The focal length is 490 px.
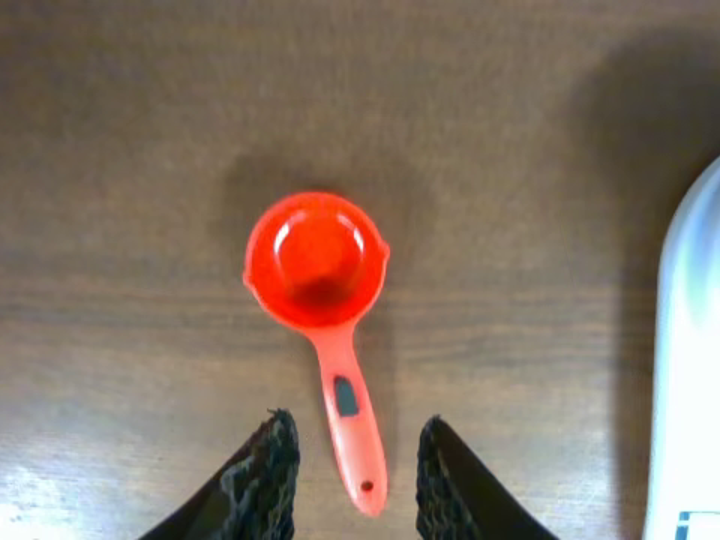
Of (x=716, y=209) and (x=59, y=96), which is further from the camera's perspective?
(x=59, y=96)

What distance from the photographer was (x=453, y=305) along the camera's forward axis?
0.235 m

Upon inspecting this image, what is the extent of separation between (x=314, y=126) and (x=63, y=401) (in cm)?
18.0

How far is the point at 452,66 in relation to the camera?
236 mm

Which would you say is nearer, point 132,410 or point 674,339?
point 674,339

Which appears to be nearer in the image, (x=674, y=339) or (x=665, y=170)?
(x=674, y=339)

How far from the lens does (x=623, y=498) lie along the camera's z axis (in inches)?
9.19

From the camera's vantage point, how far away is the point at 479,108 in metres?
0.236

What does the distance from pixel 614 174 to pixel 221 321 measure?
20.4cm

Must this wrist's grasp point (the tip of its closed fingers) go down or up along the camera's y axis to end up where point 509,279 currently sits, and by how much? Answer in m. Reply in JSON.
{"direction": "up", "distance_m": 0.029}

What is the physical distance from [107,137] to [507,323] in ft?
0.703

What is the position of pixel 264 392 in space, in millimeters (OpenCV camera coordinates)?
(-46, 59, 235)

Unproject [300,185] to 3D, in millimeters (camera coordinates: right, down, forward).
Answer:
(-29, -41, 236)

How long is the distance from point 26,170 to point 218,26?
117mm

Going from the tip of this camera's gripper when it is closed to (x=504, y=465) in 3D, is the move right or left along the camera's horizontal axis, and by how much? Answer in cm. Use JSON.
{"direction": "right", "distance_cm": 7.0}

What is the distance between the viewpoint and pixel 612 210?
235mm

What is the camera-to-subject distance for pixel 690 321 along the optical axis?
0.682 ft

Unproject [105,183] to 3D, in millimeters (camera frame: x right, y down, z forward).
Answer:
(-123, -42, 237)

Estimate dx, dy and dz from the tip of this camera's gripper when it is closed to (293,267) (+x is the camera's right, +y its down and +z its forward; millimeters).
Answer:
(-32, -35, 136)

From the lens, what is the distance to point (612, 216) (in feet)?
0.770

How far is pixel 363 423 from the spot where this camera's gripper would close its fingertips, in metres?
0.136

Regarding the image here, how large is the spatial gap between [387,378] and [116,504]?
0.145 m

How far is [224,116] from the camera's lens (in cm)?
23.7

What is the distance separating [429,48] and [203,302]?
165 mm

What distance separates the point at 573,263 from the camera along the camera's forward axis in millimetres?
235
